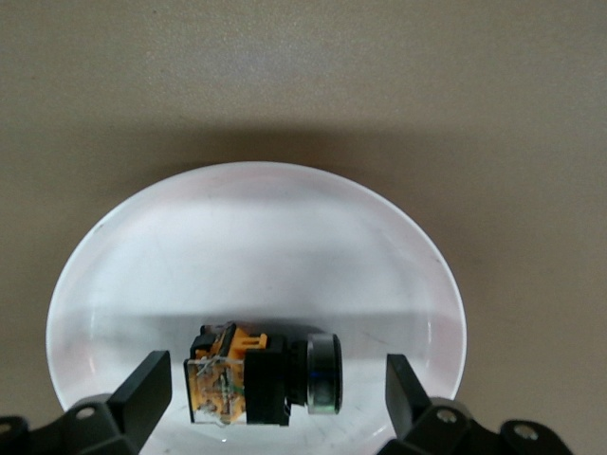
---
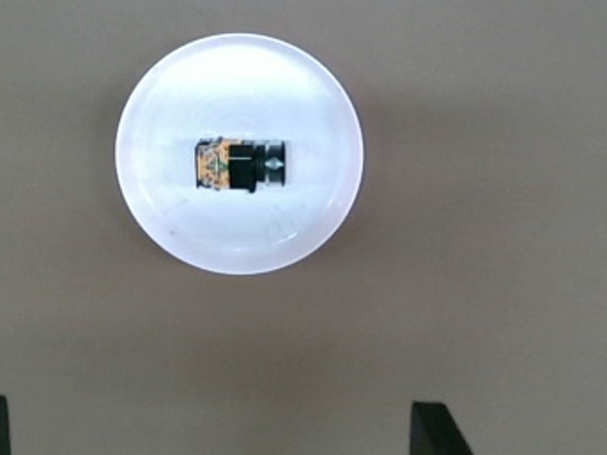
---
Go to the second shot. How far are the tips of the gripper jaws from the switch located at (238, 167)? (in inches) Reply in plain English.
13.5 inches away.
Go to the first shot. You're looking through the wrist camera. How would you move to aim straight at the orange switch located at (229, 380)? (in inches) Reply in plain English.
Correction is 0.9 inches to the left and 0.1 inches down.
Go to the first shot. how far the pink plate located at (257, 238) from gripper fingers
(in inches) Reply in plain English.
2.2 inches away.
